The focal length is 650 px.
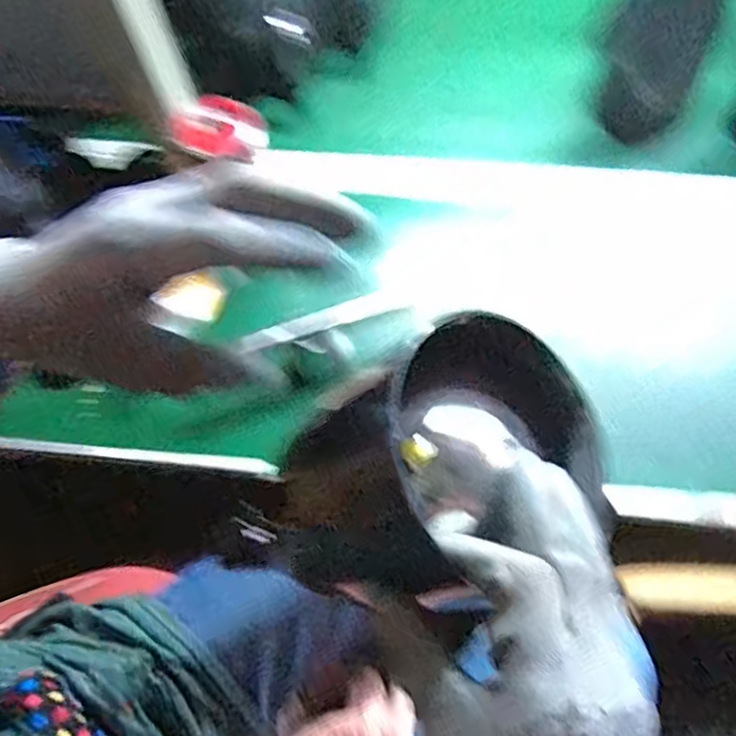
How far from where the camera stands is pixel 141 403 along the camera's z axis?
2.189 ft

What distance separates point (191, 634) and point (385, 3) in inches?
29.13

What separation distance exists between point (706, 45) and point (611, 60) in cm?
10.7

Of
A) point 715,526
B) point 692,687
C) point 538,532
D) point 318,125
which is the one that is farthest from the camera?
point 318,125

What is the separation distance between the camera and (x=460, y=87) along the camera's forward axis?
33.12 inches

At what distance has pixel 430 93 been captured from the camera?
2.769 feet

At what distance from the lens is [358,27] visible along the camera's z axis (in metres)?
0.844

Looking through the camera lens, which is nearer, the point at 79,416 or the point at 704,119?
the point at 79,416

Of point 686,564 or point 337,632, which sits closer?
point 337,632

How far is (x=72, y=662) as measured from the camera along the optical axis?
18.55 inches

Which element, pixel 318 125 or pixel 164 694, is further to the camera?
pixel 318 125

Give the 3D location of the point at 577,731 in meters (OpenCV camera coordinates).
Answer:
(0.065, 0.113, 0.196)

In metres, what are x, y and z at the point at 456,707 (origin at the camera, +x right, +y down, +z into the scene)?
(0.031, 0.119, 0.224)

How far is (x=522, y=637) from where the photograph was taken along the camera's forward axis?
0.699 ft

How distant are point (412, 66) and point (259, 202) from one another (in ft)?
2.210

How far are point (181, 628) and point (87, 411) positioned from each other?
264mm

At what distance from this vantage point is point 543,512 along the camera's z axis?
0.823 ft

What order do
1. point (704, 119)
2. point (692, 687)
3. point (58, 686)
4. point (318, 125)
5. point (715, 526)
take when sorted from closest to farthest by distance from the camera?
point (58, 686)
point (715, 526)
point (692, 687)
point (704, 119)
point (318, 125)

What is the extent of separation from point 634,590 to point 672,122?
0.546 meters

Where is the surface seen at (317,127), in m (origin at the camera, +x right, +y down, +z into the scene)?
(-0.066, -0.317, 0.870)

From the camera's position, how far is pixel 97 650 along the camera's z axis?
48.0 cm

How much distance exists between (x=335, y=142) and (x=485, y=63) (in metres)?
0.218

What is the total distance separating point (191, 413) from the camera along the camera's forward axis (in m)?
0.672
